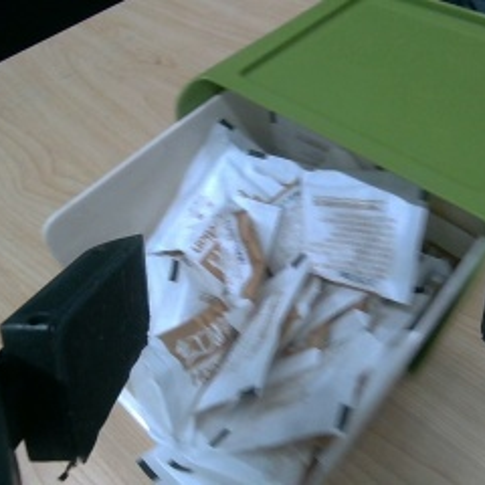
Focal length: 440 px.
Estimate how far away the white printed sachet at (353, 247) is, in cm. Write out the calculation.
True span ≈ 3.9 cm
Edges: (342, 281), (373, 189)
Span in pixels = sqrt((373 - 342)^2 + (281 - 189)^2) = 97 px
Distance = focal length * true span / span in pixels = 440 * 3.9 / 97 = 17.7 cm
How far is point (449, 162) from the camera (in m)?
0.153
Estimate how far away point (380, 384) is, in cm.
15.0
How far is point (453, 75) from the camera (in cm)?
18.9
